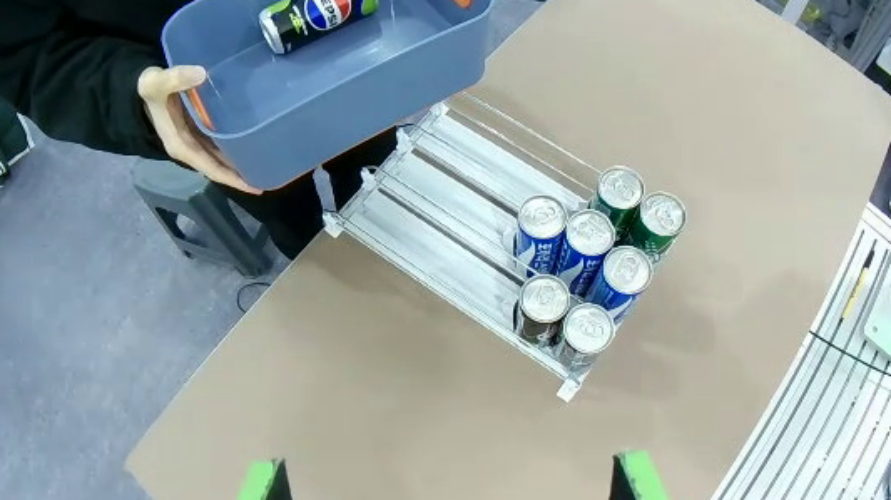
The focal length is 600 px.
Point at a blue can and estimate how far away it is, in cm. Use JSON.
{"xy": [589, 229], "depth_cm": 60.5}
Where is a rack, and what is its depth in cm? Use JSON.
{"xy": [433, 209], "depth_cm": 77.4}
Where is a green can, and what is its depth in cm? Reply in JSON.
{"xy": [656, 226], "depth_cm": 60.3}
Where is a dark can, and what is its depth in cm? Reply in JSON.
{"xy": [328, 7], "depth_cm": 54.9}
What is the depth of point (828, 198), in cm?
75.7
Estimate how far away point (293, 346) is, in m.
0.73
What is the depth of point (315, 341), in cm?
72.7
